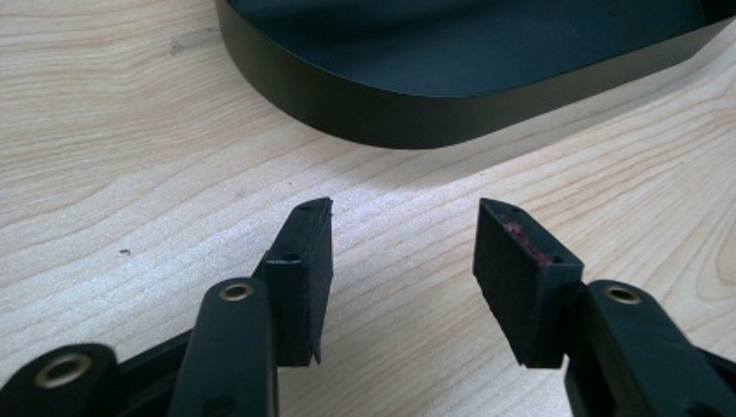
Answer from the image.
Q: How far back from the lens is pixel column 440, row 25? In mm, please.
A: 181 mm
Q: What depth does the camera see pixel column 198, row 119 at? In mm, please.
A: 139 mm
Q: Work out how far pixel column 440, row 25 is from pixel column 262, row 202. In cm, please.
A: 12.4 cm
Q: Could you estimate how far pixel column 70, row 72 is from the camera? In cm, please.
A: 13.8 cm
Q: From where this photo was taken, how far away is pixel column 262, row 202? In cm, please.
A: 12.8 cm
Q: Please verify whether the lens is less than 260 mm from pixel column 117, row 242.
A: Yes
